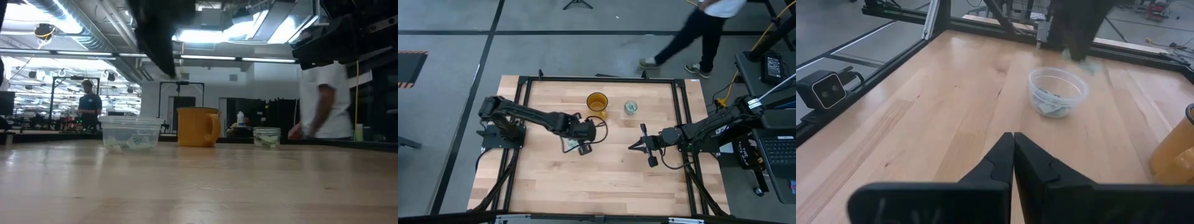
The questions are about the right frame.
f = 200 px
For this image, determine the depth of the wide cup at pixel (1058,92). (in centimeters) I'd say 40.6cm.
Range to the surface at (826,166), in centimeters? Maybe 24.5cm.
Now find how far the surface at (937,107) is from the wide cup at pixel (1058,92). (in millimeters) About 236mm apart.
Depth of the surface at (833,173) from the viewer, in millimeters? Depth: 239mm.
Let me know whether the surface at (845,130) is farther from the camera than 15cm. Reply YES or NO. YES.
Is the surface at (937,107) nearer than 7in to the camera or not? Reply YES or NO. NO.
